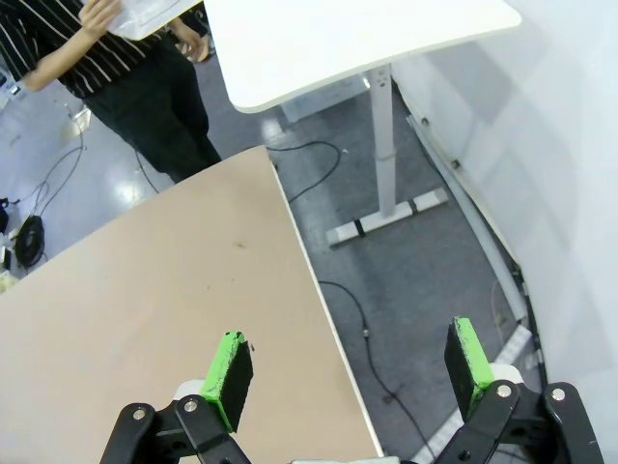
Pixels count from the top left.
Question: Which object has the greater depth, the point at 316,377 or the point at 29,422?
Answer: The point at 29,422, by depth.

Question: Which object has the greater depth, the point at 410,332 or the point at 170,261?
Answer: The point at 410,332, by depth.

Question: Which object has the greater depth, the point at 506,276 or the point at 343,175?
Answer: The point at 343,175, by depth.

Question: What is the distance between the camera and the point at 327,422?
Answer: Close to 33.7 cm.

